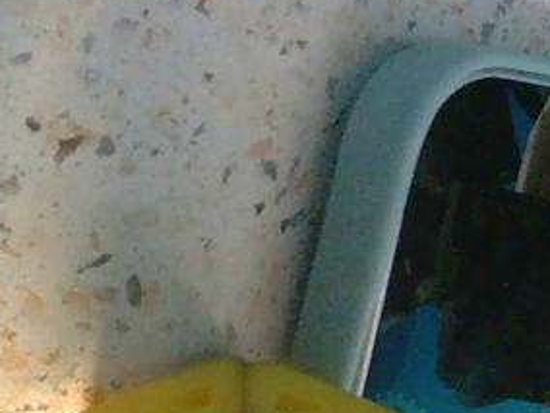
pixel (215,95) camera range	8 cm.
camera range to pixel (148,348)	9 cm.
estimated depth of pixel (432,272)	10 cm.
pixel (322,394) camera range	8 cm.
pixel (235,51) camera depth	8 cm.
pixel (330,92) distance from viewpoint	9 cm.
